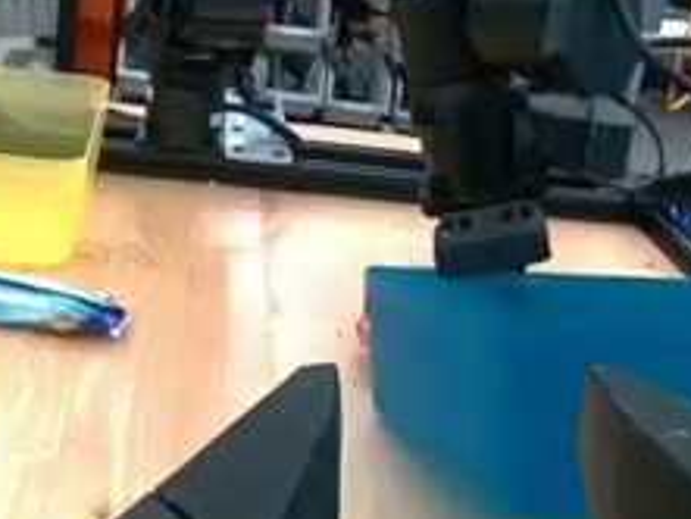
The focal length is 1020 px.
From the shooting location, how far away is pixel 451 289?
472mm

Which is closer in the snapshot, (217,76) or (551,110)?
(551,110)

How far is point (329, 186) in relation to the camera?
30.57 inches

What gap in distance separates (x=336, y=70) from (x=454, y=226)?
6.617 ft

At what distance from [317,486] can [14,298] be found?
1.519 ft

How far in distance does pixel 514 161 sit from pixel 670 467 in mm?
442

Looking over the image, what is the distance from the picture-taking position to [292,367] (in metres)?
0.52

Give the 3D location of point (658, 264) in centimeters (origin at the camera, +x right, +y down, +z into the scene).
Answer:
(23.3, 0.3, 74.7)

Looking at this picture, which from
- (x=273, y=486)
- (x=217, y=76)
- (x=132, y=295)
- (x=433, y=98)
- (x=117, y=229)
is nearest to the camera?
(x=273, y=486)

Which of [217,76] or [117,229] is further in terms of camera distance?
[217,76]

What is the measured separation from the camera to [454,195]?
0.52 metres

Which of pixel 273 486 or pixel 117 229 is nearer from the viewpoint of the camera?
pixel 273 486

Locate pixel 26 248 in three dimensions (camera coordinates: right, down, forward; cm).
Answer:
(-18.2, -0.7, 58.3)

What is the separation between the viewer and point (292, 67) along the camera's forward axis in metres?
2.46

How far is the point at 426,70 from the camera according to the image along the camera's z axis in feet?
1.67

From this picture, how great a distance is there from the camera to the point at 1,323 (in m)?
0.52

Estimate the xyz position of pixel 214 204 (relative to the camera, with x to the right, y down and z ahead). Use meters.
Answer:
(-0.092, -0.039, 0.716)

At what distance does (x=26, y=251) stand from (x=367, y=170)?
300 mm

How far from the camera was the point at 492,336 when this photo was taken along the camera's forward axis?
1.278ft

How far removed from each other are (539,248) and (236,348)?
0.17m

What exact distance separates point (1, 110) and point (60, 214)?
0.16 meters

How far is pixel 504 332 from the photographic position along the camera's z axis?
39.3 cm

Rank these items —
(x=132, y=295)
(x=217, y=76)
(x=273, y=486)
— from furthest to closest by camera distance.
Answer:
(x=217, y=76) → (x=132, y=295) → (x=273, y=486)
